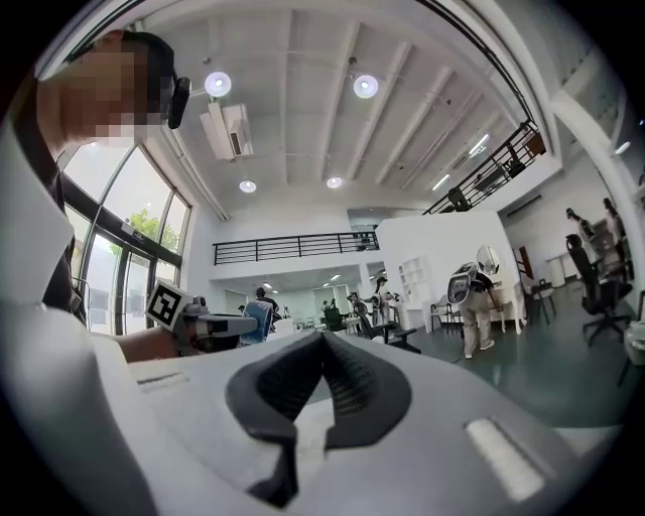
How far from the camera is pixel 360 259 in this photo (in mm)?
5660

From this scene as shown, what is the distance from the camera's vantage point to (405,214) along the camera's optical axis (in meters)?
7.565

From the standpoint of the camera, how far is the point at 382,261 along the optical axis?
5.868 metres

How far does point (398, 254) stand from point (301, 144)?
200.92 inches

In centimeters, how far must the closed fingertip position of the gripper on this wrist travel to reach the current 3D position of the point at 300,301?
842.9

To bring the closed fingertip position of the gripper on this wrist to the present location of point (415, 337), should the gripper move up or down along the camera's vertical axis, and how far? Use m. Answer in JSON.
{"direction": "down", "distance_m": 1.873}

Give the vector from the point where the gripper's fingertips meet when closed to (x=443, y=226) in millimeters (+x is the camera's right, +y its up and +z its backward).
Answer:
(2899, 776, -2932)

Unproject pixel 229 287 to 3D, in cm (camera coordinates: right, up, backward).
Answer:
(-400.5, -134.0, -587.9)

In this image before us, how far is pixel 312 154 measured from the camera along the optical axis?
5.101 metres

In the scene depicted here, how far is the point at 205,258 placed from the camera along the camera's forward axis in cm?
434.5

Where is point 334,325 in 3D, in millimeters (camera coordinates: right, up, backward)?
(336, -2018, -4253)

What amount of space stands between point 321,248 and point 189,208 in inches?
190.25

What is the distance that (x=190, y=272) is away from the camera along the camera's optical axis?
351.7 centimetres

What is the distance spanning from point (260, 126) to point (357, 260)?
5.642m

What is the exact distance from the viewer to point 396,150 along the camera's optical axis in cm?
521.2

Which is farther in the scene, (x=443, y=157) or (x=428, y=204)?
(x=428, y=204)

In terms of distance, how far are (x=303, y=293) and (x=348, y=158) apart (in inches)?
275.77

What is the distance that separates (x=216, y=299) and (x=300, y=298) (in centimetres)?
436.0

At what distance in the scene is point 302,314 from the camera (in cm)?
789.3

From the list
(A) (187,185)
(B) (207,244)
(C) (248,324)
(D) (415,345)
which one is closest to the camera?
(C) (248,324)

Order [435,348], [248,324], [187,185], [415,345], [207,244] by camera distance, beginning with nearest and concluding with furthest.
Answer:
[248,324], [435,348], [415,345], [187,185], [207,244]

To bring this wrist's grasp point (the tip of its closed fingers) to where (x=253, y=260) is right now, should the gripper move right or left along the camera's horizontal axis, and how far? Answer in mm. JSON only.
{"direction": "left", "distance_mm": 2452}

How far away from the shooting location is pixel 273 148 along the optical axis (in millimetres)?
4538

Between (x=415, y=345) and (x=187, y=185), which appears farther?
(x=187, y=185)

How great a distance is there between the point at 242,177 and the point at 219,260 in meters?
3.297

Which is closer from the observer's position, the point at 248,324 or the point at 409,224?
the point at 248,324

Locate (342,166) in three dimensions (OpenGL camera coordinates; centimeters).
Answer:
(85.5, 394.2, -609.3)
